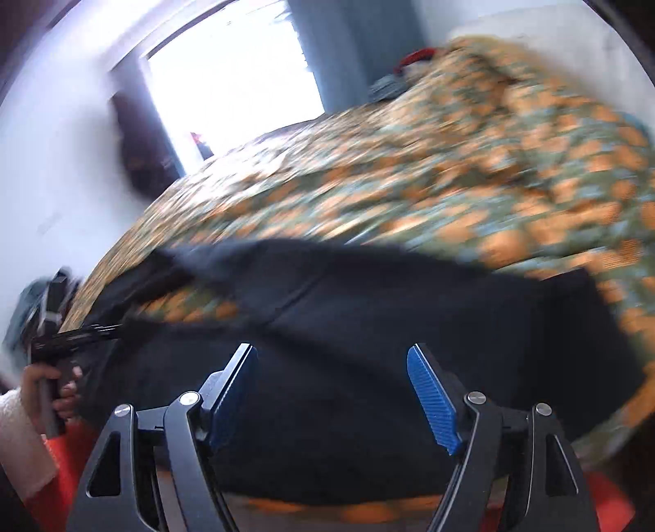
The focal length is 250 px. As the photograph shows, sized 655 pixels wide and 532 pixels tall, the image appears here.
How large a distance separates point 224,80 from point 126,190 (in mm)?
1670

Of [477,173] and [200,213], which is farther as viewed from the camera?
[200,213]

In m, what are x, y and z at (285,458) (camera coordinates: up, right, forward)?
(-0.118, -0.030, 0.136)

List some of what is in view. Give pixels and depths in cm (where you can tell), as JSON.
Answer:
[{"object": "blue-grey curtain", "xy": [348, 49]}, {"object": "bright window", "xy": [233, 78]}, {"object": "pants", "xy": [389, 319], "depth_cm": 19.5}]

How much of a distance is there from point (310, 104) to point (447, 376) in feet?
9.197

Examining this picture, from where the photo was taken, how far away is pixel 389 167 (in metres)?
0.473

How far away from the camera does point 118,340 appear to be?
29.3 centimetres

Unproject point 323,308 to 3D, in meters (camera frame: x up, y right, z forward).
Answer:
(-0.025, -0.006, 0.224)

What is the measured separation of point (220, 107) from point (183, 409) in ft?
11.170

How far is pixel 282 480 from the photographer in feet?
0.429

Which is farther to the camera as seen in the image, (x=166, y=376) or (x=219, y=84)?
(x=219, y=84)

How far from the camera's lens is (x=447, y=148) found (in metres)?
0.463

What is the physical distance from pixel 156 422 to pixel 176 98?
3.626 metres

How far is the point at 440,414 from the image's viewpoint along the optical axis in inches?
2.80

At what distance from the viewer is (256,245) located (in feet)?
1.052

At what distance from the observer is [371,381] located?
6.45 inches

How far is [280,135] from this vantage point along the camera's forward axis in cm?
127.0

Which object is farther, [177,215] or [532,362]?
[177,215]
